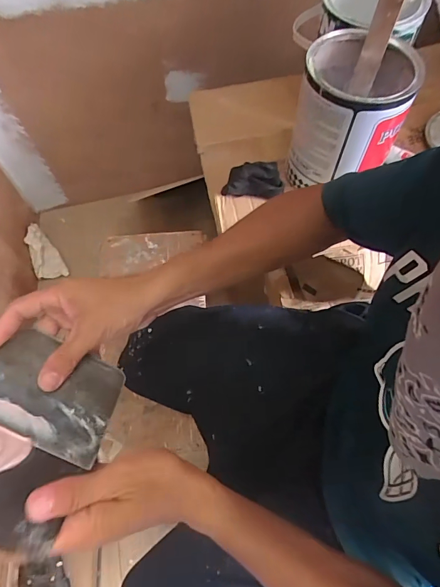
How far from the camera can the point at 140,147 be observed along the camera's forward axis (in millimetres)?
1112

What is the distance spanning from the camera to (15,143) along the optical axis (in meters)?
1.01

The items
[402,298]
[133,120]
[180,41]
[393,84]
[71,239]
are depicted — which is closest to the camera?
[402,298]

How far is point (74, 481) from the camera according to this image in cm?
26.9

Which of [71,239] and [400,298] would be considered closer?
[400,298]

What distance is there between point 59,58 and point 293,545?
0.98 metres

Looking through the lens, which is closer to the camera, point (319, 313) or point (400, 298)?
point (400, 298)

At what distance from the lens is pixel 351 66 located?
25.97 inches

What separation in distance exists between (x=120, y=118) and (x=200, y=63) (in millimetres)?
243

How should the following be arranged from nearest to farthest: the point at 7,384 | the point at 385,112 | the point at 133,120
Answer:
the point at 7,384 < the point at 385,112 < the point at 133,120

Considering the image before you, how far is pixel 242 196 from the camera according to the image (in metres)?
0.68

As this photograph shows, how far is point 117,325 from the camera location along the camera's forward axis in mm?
359

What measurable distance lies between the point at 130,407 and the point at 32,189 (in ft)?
2.56

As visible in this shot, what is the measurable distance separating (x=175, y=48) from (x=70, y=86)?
26.4 centimetres

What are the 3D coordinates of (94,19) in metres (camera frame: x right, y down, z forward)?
(-0.250, -0.545, 0.770)

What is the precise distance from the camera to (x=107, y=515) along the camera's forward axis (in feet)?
0.87

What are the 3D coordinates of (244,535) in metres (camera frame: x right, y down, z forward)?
(0.020, 0.195, 0.312)

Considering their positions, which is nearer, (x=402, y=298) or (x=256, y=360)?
(x=402, y=298)

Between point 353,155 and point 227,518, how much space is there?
0.53 metres

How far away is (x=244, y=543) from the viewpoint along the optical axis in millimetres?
311

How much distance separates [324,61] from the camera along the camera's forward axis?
1.991 ft

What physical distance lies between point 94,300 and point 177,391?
0.26 m

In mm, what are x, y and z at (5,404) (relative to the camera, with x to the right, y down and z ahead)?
(-175, 91, 318)
